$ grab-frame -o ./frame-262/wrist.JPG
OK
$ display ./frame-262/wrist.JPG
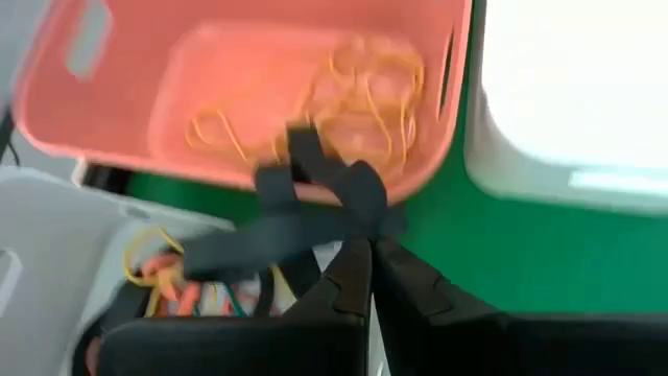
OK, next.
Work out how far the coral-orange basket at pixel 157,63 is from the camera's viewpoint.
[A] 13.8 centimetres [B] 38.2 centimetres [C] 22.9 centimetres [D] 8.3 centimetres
[C] 22.9 centimetres
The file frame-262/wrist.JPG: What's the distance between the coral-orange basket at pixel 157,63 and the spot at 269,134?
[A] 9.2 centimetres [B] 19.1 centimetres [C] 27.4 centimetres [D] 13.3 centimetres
[A] 9.2 centimetres
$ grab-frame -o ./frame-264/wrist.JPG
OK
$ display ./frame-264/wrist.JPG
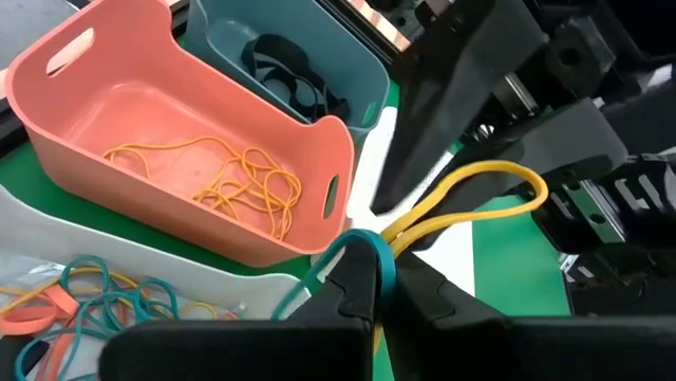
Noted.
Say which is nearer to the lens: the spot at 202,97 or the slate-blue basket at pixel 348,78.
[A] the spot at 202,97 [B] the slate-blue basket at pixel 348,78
[A] the spot at 202,97
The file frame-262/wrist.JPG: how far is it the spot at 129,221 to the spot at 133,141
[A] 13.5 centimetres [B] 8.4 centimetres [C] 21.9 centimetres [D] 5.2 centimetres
[D] 5.2 centimetres
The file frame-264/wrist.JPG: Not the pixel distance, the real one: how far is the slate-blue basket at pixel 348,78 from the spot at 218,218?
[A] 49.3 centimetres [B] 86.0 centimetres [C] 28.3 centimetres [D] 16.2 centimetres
[C] 28.3 centimetres
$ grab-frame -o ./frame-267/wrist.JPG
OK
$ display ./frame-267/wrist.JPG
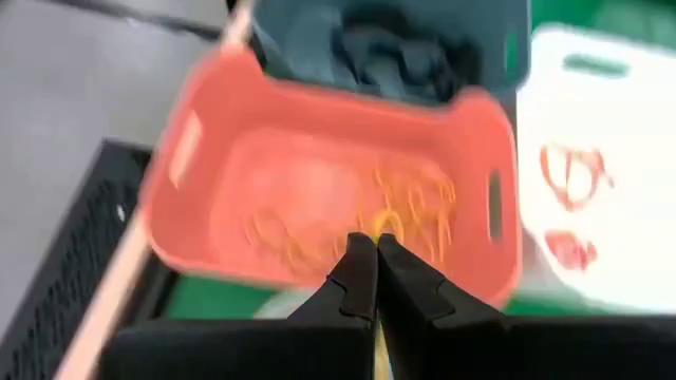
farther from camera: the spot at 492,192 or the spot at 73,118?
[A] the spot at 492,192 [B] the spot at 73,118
[B] the spot at 73,118
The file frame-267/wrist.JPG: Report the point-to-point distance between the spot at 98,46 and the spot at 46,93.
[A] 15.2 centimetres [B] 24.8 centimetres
[B] 24.8 centimetres
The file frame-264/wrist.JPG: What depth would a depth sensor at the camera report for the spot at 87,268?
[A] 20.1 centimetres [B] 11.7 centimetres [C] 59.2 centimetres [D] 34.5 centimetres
[A] 20.1 centimetres
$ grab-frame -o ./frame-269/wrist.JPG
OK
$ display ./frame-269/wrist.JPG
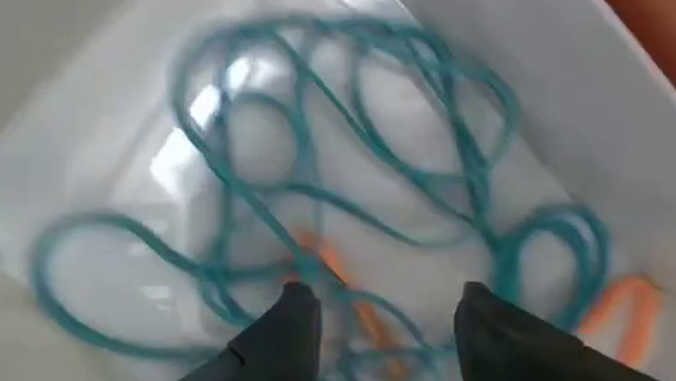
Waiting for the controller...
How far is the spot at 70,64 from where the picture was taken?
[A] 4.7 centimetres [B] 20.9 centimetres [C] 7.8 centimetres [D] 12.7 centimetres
[D] 12.7 centimetres
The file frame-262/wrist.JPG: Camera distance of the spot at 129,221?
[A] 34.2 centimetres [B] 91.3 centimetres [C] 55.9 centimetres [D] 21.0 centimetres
[D] 21.0 centimetres
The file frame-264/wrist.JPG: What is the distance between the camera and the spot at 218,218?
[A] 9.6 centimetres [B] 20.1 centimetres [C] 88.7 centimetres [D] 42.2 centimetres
[B] 20.1 centimetres
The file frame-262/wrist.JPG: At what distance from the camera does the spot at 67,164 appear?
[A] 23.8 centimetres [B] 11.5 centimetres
[A] 23.8 centimetres
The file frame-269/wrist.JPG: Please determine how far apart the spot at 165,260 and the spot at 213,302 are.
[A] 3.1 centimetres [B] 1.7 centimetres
[B] 1.7 centimetres
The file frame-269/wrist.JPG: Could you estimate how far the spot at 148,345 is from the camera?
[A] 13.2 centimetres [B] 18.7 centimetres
[A] 13.2 centimetres
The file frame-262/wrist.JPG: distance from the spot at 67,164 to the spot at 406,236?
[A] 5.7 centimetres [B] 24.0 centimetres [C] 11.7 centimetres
[B] 24.0 centimetres
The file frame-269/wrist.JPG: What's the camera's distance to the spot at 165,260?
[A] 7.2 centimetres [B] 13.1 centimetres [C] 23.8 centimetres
[B] 13.1 centimetres
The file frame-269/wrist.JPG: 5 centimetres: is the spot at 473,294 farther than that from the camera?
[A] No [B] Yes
[B] Yes
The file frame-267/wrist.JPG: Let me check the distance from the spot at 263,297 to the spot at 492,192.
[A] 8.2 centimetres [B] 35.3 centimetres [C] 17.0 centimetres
[C] 17.0 centimetres
